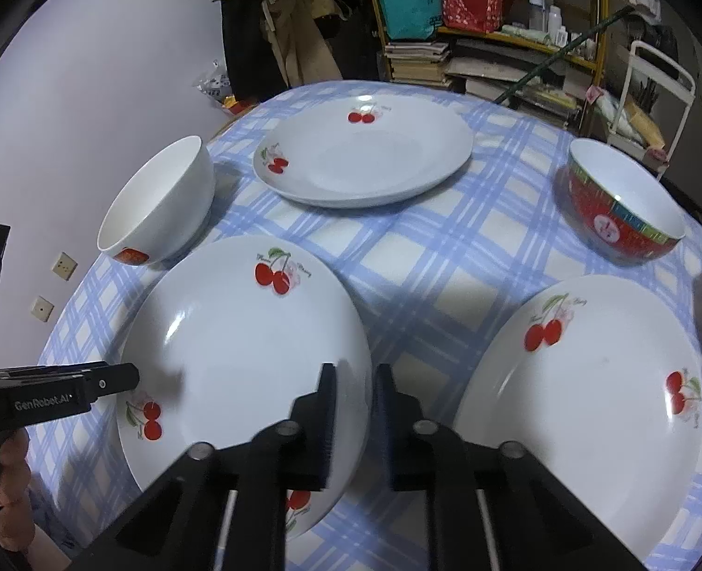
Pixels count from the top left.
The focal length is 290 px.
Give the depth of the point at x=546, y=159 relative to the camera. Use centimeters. 20.1cm
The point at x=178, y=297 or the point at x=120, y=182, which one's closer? The point at x=178, y=297
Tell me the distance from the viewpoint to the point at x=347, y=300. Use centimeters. 13.6cm
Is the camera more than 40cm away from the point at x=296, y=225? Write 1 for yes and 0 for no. 0
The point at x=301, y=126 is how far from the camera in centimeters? 26.7cm
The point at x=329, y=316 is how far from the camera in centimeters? 14.6cm
